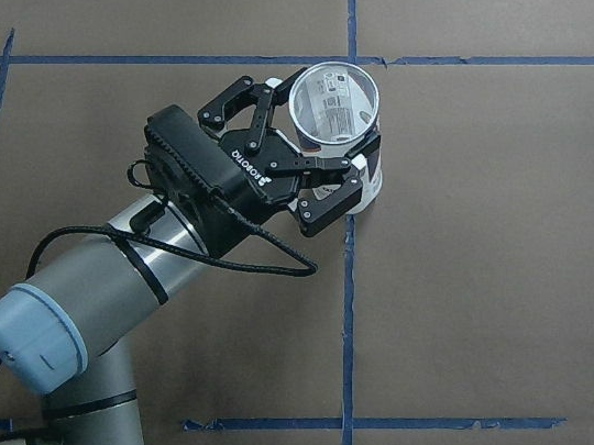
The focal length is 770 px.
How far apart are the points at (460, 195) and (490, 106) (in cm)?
11.6
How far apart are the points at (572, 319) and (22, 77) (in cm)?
66.9
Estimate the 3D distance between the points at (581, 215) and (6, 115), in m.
0.65
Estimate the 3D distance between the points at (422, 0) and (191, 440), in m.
0.55
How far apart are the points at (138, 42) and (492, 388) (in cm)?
55.3
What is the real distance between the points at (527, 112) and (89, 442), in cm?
55.6
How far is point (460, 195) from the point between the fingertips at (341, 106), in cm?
22.6
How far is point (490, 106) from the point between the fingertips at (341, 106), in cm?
26.7
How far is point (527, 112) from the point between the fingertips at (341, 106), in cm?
29.0
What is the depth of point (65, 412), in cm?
60.7
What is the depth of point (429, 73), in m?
0.89
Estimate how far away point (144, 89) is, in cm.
88.4
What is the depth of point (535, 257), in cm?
81.9
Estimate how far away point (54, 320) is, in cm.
52.3
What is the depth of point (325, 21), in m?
0.92
